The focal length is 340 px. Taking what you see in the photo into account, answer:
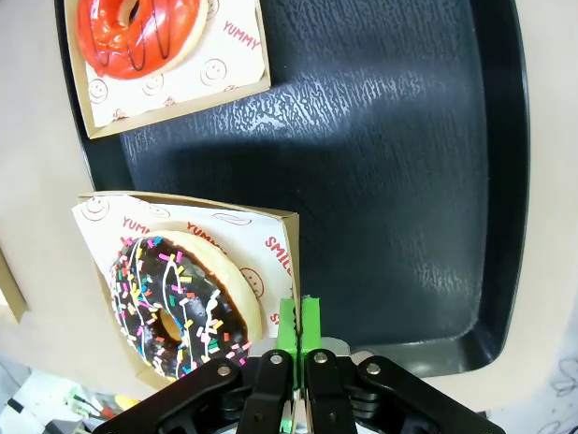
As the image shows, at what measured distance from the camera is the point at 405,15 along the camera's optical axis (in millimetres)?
162

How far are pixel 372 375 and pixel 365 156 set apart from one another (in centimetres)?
13.8

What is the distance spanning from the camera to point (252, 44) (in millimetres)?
177

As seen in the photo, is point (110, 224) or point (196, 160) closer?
point (110, 224)

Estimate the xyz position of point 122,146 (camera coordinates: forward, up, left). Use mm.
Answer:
(229, 53, 123)

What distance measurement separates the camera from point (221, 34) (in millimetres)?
177

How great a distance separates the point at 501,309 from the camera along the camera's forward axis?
20.3 cm

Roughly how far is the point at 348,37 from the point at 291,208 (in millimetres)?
113

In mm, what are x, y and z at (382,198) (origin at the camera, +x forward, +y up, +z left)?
(208, 12, -59)

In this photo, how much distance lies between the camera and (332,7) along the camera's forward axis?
16.8cm

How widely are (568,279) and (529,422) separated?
205.0 centimetres

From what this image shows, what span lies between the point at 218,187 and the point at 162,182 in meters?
0.04

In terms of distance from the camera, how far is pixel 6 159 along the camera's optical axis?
0.26 metres

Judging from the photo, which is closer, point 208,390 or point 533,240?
point 208,390

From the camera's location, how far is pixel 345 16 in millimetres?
169

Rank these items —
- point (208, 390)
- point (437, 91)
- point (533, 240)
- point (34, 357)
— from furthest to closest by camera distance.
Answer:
1. point (34, 357)
2. point (533, 240)
3. point (437, 91)
4. point (208, 390)

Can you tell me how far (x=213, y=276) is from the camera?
14.2 centimetres

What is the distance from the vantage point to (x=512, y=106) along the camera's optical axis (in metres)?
0.15

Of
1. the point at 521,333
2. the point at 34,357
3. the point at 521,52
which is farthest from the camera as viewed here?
the point at 34,357

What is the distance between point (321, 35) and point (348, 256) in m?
0.14

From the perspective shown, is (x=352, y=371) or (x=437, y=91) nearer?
(x=352, y=371)

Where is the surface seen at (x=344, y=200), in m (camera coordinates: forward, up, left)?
(0.214, 0.011, -0.035)

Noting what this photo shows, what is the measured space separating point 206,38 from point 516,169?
0.649 ft
